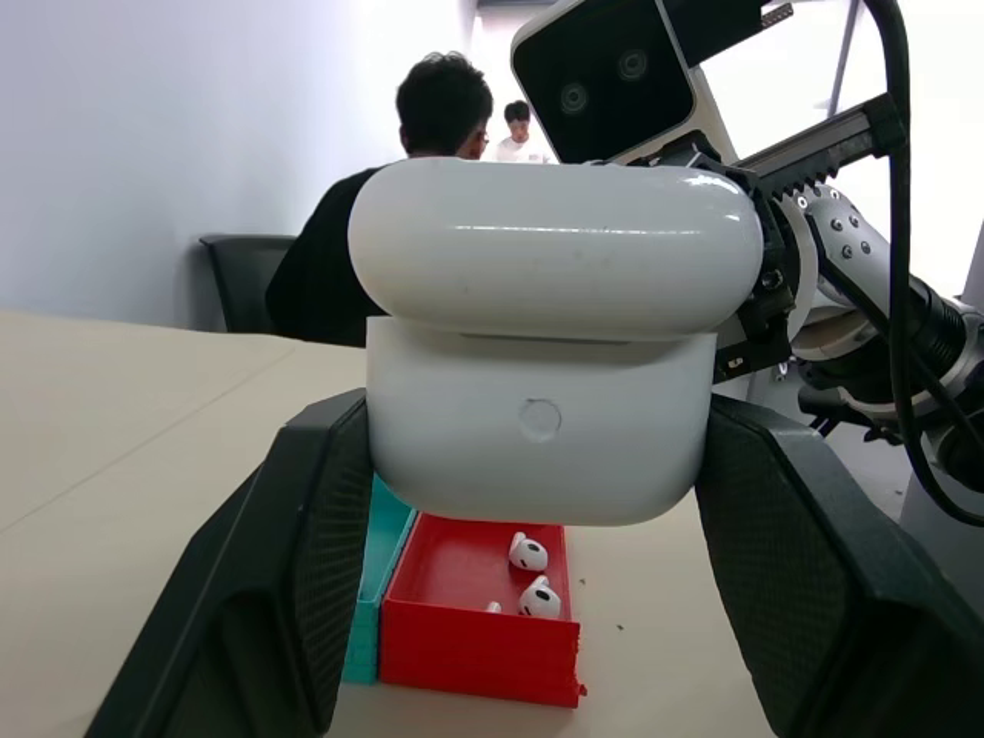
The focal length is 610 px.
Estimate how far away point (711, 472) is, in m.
0.089
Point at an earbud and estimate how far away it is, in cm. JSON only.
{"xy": [528, 554], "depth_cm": 29.3}
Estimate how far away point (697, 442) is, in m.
0.086
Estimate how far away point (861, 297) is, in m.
0.235
